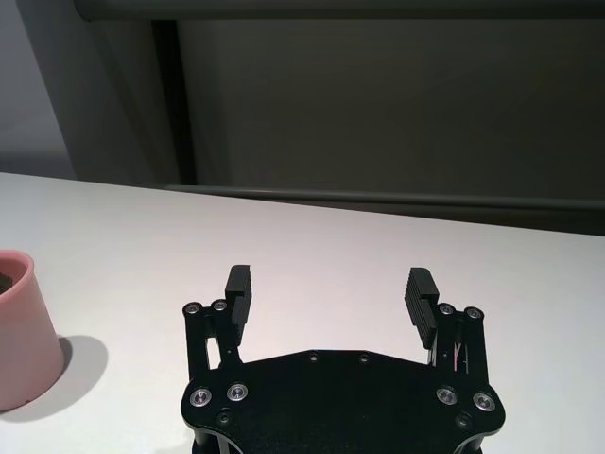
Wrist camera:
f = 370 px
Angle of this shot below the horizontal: 30 deg
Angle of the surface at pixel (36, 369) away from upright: 5 deg
